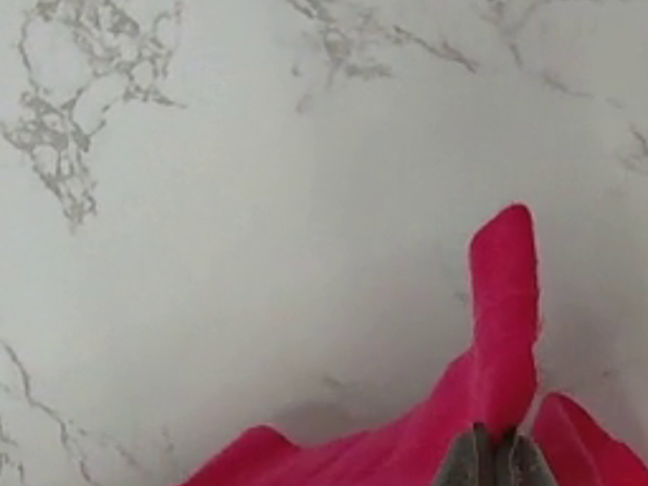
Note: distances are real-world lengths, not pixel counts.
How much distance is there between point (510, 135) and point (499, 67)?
0.073 ft

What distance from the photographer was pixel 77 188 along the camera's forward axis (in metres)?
0.36

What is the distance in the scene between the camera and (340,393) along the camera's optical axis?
31.5cm

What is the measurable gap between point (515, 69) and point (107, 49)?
0.465 feet

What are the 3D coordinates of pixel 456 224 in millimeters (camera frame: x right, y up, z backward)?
(42, 6, -310)

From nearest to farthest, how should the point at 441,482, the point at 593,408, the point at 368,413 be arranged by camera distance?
the point at 441,482
the point at 593,408
the point at 368,413

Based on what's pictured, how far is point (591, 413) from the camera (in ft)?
0.94

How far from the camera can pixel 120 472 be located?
33.8 cm

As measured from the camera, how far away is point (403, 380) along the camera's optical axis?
0.31 meters

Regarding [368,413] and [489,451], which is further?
[368,413]

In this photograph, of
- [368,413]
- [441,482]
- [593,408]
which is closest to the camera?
[441,482]

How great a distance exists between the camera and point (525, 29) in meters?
0.31

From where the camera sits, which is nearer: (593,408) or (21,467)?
(593,408)

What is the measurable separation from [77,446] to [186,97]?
4.81 inches

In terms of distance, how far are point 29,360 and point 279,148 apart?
113 millimetres

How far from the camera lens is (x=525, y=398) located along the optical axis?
15.6 centimetres

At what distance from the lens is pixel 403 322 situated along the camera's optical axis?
0.31 meters

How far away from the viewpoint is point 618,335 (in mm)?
287

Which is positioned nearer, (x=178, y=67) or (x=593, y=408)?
(x=593, y=408)

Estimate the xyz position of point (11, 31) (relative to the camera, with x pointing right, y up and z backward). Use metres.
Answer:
(-0.106, 0.073, -0.377)

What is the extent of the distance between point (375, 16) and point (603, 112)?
0.08m

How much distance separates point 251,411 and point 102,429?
0.05 m

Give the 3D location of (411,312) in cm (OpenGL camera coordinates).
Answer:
(2.8, -2.2, -31.1)
